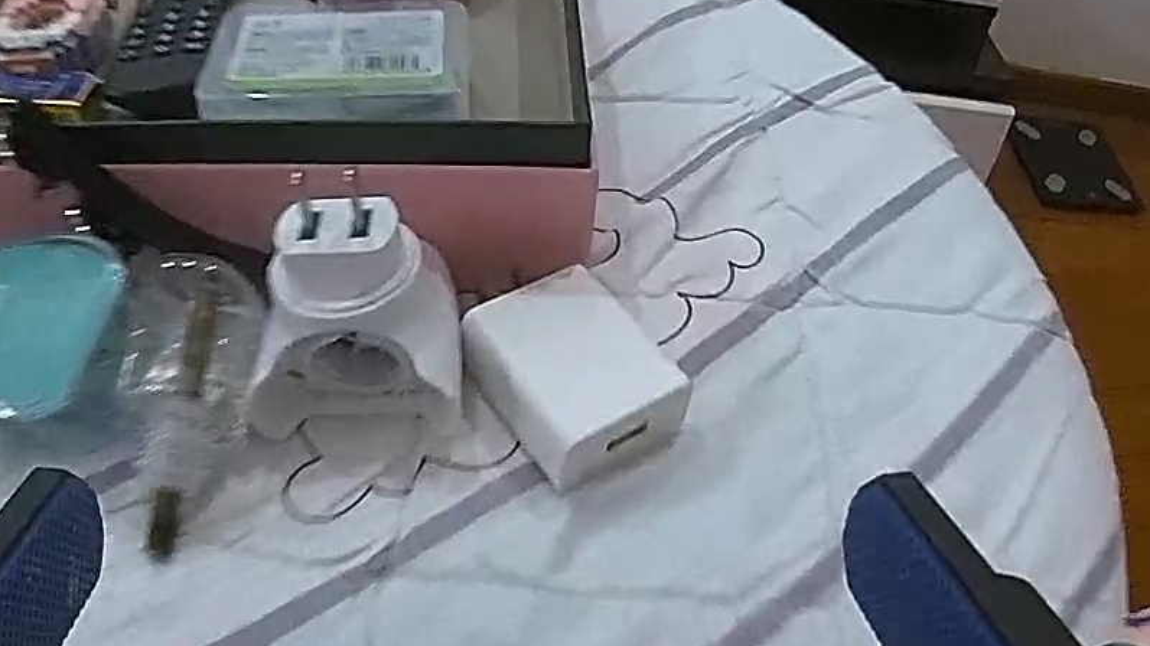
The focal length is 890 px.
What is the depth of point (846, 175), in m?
0.296
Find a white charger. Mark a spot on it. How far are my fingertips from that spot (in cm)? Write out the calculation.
Where the fingertips would meet: at (474, 475), depth ≈ 12.9 cm
White charger: at (559, 358), depth ≈ 22.0 cm
Forward = object depth - fingertip depth = 22.0 - 12.9 = 9.1 cm
Right of the fingertips ≈ 2.2 cm
Down from the fingertips ≈ -0.5 cm
Total distance = √(forward² + right² + down²) = √(9.1² + 2.2² + (-0.5)²) = 9.4 cm
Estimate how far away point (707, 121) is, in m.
0.318
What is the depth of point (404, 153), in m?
0.233
